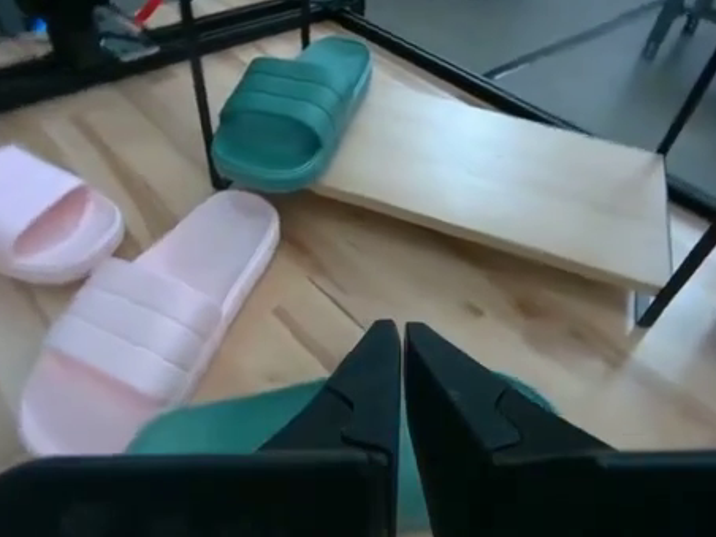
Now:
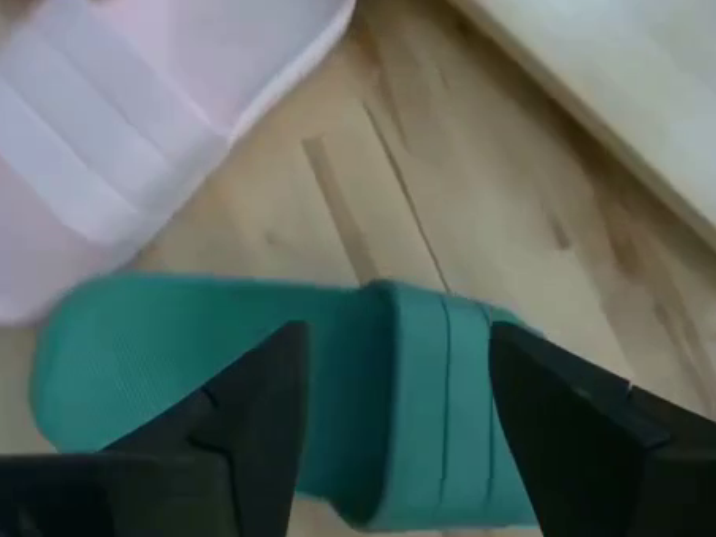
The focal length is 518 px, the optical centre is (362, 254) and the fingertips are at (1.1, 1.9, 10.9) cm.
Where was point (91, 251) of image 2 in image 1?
[151, 403]
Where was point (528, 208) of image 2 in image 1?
[444, 300]
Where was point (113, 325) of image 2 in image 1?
[175, 441]
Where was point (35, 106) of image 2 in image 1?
[100, 324]
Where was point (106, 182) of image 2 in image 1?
[153, 353]
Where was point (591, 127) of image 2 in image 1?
[459, 234]
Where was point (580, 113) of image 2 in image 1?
[445, 227]
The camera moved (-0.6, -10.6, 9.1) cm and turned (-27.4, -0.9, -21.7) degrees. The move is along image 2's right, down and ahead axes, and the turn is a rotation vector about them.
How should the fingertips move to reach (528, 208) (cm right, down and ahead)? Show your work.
In image 1: (444, 300)
Lens distortion: small
Corrected for the turn = (444, 300) rotated by (27.4, 0.9, 21.7) degrees = (482, 80)
Disparity in y = 80 − 208 = -128 px
Pixels from centre = 80 − 254 = -174 px
Depth = (focal length × move down − pixels from centre × move ahead) ÷ disparity = (518 × (-10.6) − (-174) × 9.1) ÷ (-128) = (-5490.8 − (-1583.4)) ÷ (-128) = -3907.4 ÷ (-128) = 30.5 cm
Right of the camera = (x − centre x) × depth ÷ focal length = (528 − 362) × 30.5 ÷ 518 = 9.8 cm
Down from the camera = (y − centre y) × depth ÷ focal length = (208 − 254) × 30.5 ÷ 518 = -2.7 cm
From the fingertips = (right, down, depth) − fingertips = (9.8, -2.7, 30.5) − (1.1, 1.9, 10.9) = (8.7, -4.6, 19.6) cm
Between the fingers? no
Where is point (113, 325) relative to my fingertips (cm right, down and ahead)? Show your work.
In image 1: (175, 441)
Lens distortion: small
Corrected for the turn = (175, 441) rotated by (27.4, 0.9, 21.7) degrees = (180, 113)
Disparity in y = 113 − 325 = -212 px
Pixels from centre = 113 − 254 = -141 px
Depth = (focal length × move down − pixels from centre × move ahead) ÷ disparity = (518 × (-10.6) − (-141) × 9.1) ÷ (-212) = (-5490.8 − (-1283.1)) ÷ (-212) = -4207.7 ÷ (-212) = 19.8 cm
Right of the camera ≈ -9.7 cm
Down from the camera ≈ 2.8 cm
From the fingertips = (right, down, depth) − fingertips = (-9.7, 2.8, 19.8) − (1.1, 1.9, 10.9) = (-10.8, 0.9, 8.9) cm
Between the fingers? no
